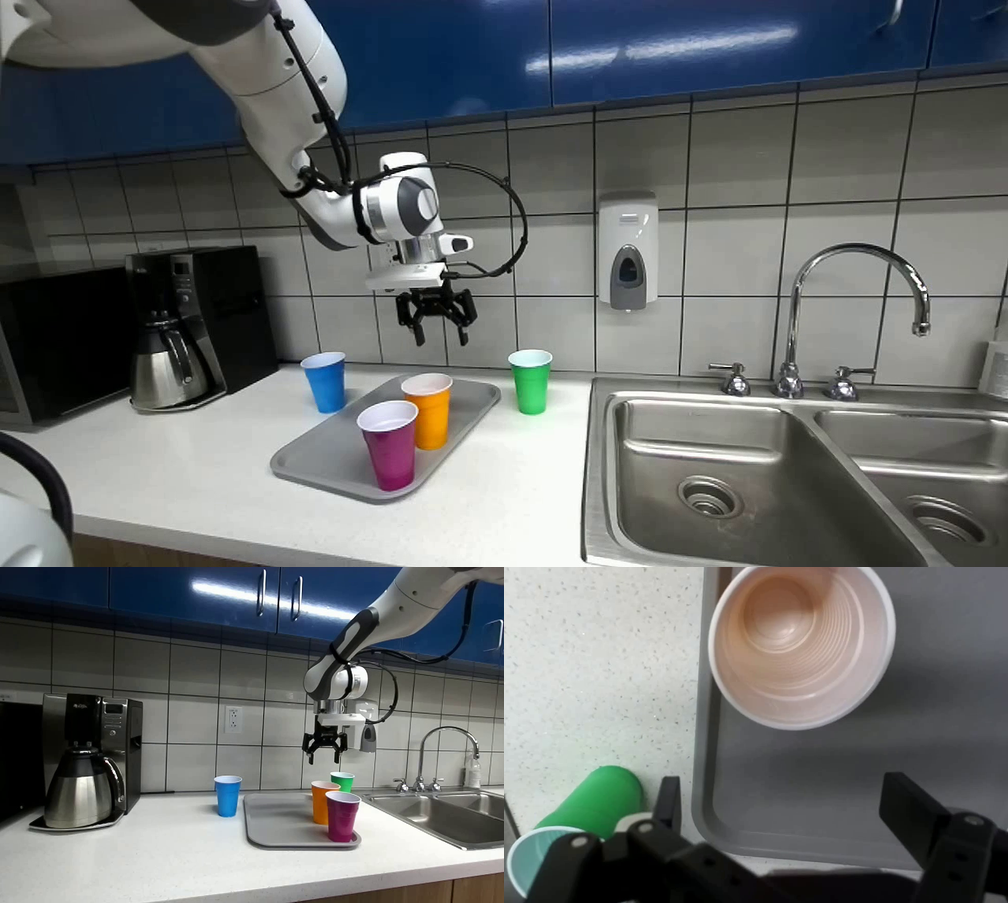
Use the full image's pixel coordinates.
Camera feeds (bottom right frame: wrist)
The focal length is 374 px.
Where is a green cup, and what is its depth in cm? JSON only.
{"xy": [589, 804], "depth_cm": 29.4}
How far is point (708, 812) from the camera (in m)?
0.38
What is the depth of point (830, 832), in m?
0.39
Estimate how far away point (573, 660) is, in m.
0.32
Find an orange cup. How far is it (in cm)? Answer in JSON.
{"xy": [802, 649], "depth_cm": 28.8}
